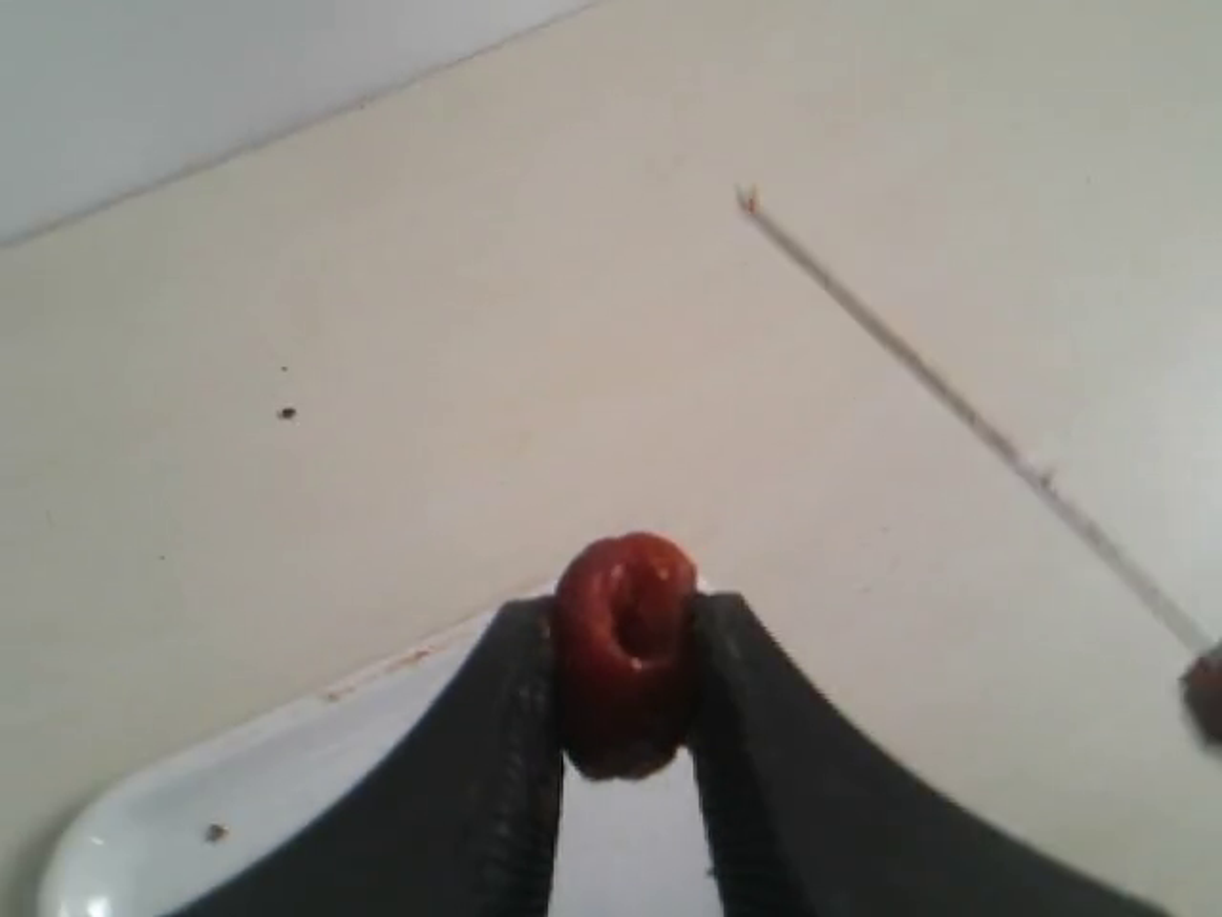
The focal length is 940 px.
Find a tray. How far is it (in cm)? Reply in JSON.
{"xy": [197, 816], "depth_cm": 26.0}
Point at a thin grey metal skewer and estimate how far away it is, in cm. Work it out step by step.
Pixel: (1180, 625)
Endpoints: (740, 191), (1207, 650)
Span in pixels = √((1207 - 740)² + (650 - 191)²) = 655 px
Real span ≈ 22.0 cm
Depth = focal length × real span / span in pixels = 940 × 22.0 / 655 = 31.6 cm
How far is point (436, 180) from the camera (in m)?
0.358
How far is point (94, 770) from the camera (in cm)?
26.4
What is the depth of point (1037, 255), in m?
0.357
